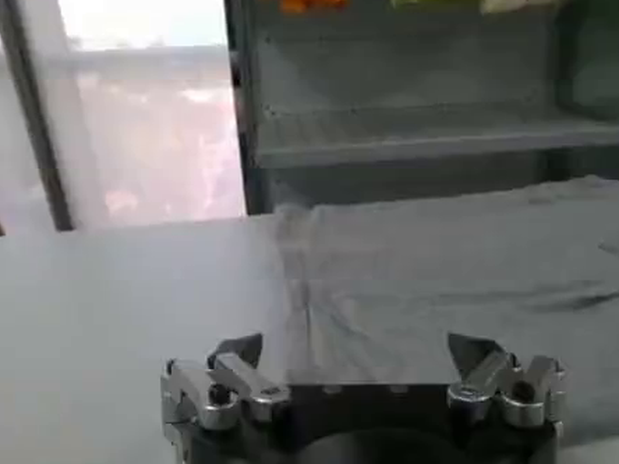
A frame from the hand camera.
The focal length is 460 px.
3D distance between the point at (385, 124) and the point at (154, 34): 79.3 centimeters.
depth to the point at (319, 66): 128.3 centimeters.
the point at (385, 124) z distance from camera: 116.4 centimeters.
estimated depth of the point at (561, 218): 43.3 centimeters.
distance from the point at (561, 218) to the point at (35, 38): 156.7 centimeters.
